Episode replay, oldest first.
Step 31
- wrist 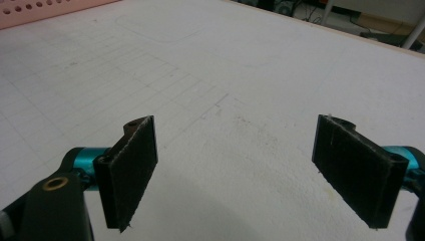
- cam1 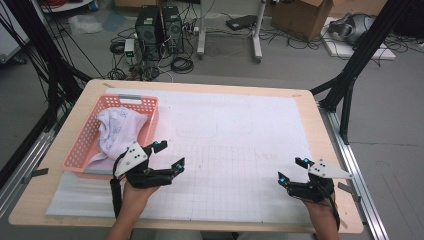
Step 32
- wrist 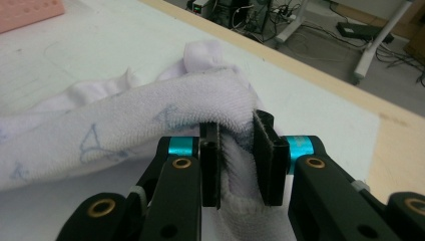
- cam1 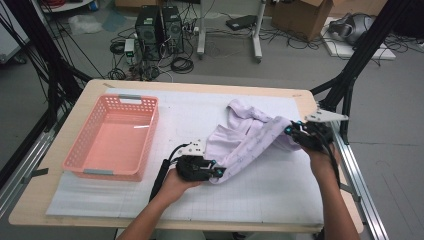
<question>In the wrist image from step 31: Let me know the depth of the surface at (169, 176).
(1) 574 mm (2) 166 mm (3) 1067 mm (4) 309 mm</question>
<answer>(2)</answer>
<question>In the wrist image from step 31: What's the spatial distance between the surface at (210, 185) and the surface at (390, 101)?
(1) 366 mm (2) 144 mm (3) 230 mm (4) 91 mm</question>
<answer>(3)</answer>
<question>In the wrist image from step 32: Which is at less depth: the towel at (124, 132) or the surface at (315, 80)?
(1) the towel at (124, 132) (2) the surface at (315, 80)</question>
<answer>(1)</answer>
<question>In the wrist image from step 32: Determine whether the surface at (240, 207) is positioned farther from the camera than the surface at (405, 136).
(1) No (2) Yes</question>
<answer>(1)</answer>
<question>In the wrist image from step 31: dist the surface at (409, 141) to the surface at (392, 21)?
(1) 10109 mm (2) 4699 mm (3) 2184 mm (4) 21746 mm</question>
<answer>(3)</answer>
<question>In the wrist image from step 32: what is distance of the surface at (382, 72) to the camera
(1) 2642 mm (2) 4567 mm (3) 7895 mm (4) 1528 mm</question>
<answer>(4)</answer>
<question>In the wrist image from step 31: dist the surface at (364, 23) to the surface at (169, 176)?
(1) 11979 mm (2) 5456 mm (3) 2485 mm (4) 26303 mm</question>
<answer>(3)</answer>
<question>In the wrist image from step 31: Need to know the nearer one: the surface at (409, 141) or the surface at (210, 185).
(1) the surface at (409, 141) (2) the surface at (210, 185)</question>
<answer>(2)</answer>
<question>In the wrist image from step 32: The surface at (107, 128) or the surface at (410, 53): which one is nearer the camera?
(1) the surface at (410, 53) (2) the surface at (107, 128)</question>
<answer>(2)</answer>
